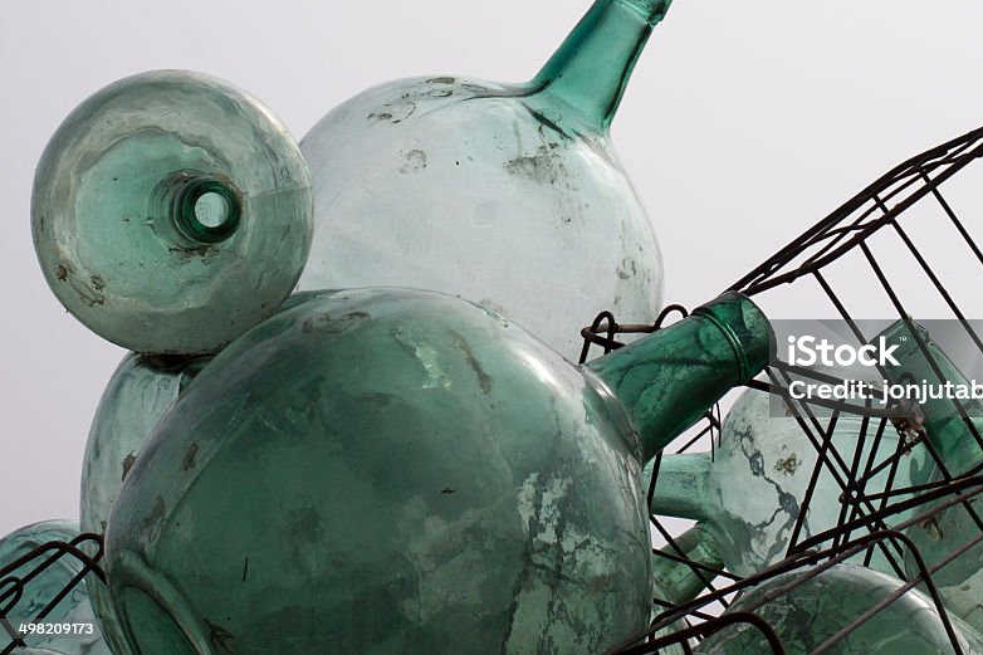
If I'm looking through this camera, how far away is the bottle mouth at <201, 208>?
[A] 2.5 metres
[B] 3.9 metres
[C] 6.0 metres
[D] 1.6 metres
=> D
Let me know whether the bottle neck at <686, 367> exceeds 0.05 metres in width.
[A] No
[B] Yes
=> B
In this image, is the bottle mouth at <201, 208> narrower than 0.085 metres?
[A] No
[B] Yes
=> B
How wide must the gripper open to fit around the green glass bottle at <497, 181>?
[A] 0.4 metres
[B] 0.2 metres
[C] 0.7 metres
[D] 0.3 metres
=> D
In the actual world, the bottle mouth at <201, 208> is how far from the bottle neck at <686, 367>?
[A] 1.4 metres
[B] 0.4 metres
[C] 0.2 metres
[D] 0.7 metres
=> B
